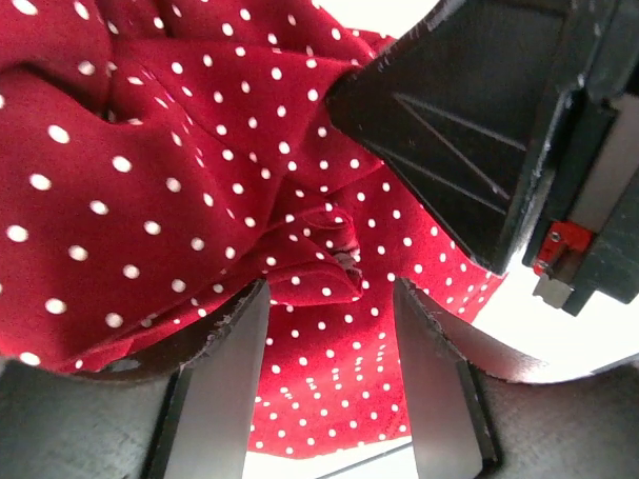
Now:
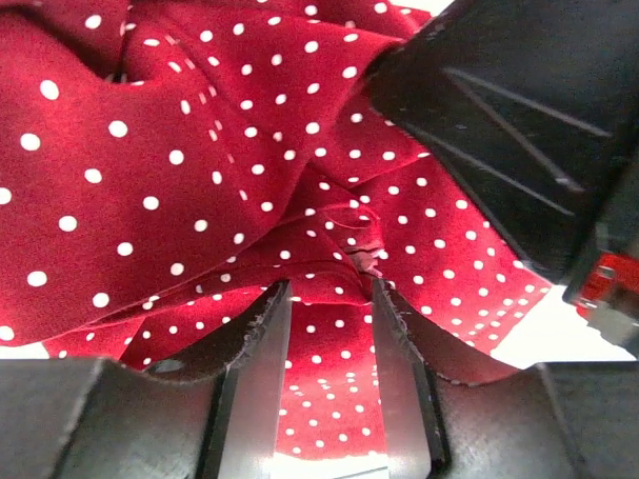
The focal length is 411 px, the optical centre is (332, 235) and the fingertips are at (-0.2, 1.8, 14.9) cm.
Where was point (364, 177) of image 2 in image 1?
[335, 186]
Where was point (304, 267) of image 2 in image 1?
[290, 271]
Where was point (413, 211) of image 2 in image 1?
[381, 213]
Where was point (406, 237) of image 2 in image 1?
[377, 238]
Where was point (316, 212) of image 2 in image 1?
[295, 218]
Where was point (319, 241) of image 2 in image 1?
[301, 244]
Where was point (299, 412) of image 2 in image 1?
[289, 413]
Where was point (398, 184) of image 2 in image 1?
[365, 191]
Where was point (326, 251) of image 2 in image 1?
[309, 253]
